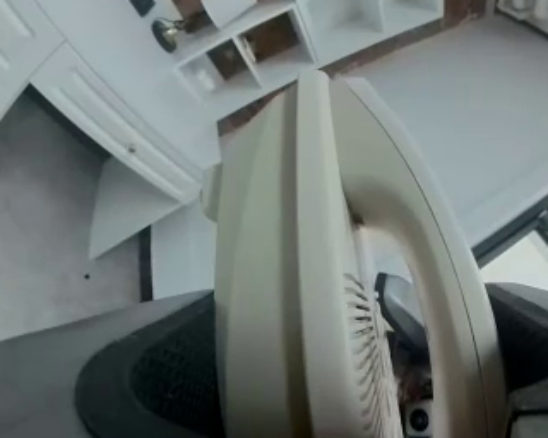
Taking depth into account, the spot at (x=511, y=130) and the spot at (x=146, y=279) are 1.894m apart.
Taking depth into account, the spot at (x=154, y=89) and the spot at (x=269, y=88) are 0.485m apart.
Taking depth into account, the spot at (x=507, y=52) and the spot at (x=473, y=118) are 0.634m apart.
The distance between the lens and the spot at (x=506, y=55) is 0.872m.
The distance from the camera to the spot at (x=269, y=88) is 1.026m.
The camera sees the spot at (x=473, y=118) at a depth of 0.878m.
